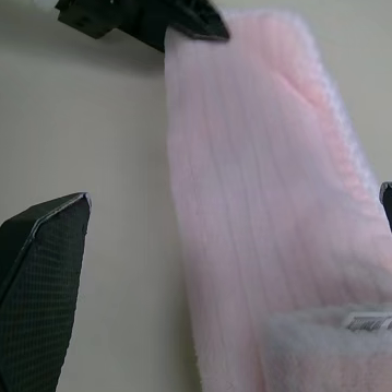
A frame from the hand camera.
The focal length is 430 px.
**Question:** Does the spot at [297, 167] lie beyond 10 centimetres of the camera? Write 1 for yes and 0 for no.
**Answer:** 1

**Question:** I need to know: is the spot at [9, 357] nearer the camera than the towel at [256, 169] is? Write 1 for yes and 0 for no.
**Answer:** 1

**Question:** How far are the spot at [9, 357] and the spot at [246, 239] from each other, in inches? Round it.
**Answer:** 6 inches.

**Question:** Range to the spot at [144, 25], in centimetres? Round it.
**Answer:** 25 centimetres.

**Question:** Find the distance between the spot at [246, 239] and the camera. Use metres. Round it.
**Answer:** 0.19 metres.

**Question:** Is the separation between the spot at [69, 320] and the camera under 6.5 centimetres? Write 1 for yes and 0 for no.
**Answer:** 0

